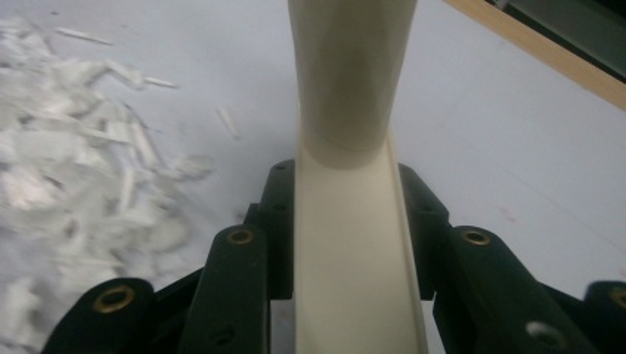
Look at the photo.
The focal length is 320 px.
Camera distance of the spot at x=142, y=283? Roughly 2.4in
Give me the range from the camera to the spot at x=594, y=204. Roughly 8.3in
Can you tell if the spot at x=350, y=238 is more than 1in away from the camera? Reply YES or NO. YES
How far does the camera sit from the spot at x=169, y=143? Roughly 6.6in
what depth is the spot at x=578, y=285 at Roughly 7.0in
